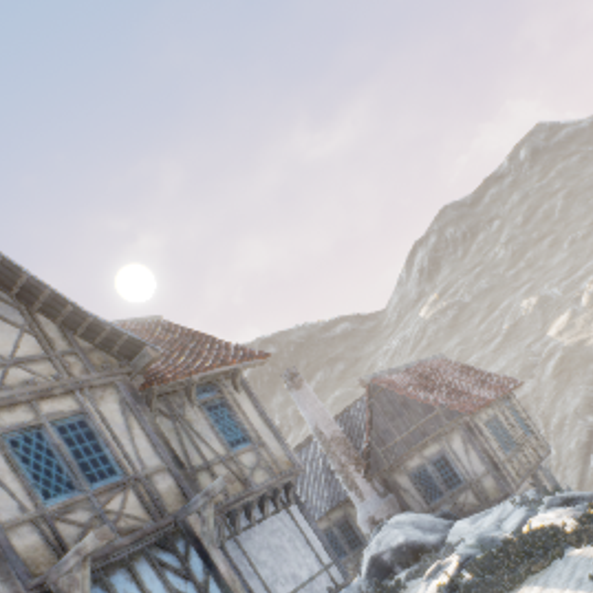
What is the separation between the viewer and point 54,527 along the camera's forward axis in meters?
10.8

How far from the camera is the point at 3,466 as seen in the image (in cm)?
1107

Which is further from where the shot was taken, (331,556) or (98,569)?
(331,556)

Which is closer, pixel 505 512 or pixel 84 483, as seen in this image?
pixel 84 483

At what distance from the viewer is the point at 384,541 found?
19.8m

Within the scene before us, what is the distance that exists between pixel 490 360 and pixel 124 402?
6923 cm

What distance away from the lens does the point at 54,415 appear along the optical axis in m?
12.2

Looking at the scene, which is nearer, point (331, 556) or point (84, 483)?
point (84, 483)

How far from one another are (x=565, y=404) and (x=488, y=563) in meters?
48.0

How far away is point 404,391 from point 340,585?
8706 millimetres

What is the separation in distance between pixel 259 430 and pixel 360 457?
8794 mm

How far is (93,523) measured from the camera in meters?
11.3

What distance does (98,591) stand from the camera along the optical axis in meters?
10.8

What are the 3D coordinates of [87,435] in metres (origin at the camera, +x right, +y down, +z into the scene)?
(-3.54, 2.49, 12.42)

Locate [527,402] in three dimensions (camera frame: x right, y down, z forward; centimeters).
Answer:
(2103, 976, 6118)

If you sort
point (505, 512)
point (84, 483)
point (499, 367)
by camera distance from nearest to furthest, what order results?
point (84, 483)
point (505, 512)
point (499, 367)

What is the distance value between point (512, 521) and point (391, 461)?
9.37m

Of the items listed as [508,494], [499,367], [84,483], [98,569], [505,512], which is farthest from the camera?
[499,367]

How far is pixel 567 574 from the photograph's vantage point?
9.00 meters

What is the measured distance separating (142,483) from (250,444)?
4.52 meters

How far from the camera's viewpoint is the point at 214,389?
1709 centimetres

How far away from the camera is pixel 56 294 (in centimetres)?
1339

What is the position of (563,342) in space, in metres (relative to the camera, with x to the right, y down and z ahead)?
(25.84, 4.69, 65.77)
